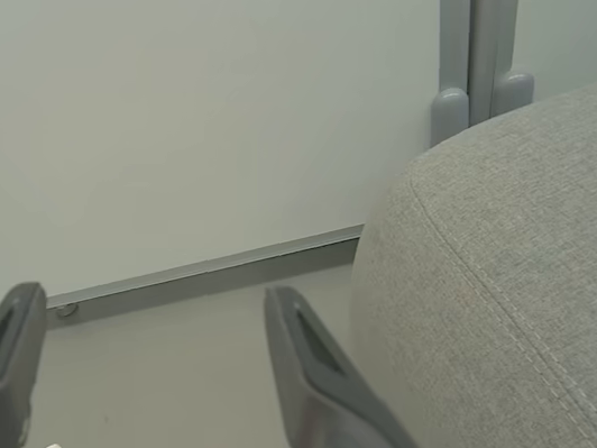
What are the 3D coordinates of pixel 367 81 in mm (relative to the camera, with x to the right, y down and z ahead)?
(69, -151, 641)

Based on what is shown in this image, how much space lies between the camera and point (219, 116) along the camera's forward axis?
2.041 feet

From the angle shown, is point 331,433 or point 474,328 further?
point 474,328

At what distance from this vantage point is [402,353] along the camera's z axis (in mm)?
350

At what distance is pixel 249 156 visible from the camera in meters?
0.659

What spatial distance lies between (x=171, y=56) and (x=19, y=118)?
0.181 metres

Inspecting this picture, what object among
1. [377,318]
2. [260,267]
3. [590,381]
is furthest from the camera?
[260,267]

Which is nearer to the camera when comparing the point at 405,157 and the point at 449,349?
the point at 449,349

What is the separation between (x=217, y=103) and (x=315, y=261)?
293mm

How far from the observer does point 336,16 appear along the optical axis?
59.4cm

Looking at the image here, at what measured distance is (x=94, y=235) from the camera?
0.669m

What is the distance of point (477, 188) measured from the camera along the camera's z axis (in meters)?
0.355

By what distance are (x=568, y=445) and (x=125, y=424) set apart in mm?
510

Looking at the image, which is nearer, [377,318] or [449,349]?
[449,349]

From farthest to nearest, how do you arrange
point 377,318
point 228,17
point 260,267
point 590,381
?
point 260,267, point 228,17, point 377,318, point 590,381

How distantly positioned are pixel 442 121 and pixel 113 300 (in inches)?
19.67

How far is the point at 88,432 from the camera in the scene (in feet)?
2.026

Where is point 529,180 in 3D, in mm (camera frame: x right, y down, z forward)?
(119, -23, 343)

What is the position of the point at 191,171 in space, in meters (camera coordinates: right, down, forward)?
(-0.124, -0.063, 0.651)

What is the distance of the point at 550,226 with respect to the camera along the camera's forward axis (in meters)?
0.312

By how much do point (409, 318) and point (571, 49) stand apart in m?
0.456

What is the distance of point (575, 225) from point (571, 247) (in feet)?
0.044

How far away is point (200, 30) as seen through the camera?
56.6 centimetres
